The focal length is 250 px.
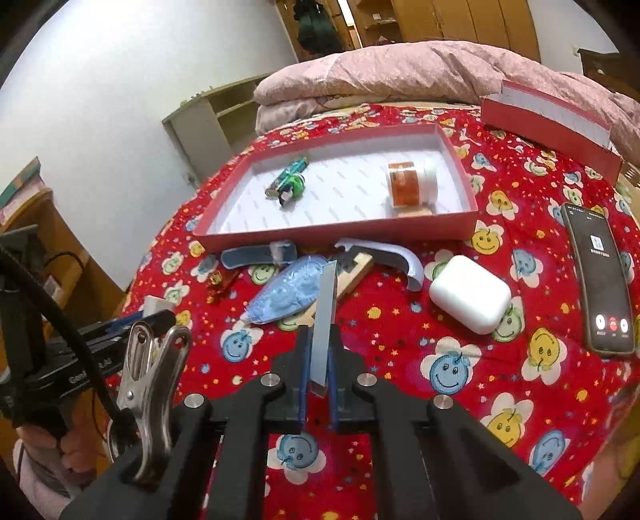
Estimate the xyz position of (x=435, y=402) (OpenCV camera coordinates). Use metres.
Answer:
(0.035, 0.041, 0.062)

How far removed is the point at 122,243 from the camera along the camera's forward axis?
100.7cm

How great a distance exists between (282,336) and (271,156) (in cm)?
27.3

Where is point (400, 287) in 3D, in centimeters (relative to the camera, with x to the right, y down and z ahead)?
(5.9, 1.4, 17.7)

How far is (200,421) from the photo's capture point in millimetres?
55

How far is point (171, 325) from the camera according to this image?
0.177 m

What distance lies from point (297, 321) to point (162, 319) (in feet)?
0.370

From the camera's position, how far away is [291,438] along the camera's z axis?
0.433ft

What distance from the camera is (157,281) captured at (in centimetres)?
27.6

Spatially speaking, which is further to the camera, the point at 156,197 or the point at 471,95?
the point at 156,197

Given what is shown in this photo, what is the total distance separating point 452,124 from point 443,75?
333mm

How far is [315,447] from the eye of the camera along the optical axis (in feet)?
0.409

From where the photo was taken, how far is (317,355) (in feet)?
0.323

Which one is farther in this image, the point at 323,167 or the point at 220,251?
the point at 323,167

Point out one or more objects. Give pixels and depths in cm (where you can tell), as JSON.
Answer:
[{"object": "white earbud case", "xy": [470, 300], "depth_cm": 13.5}, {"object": "black phone", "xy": [600, 280]}, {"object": "tray", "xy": [340, 230], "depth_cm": 19.3}, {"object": "dispenser", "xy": [288, 294], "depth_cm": 19.3}]

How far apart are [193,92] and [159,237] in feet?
5.321

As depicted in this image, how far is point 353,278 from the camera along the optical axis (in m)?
0.181
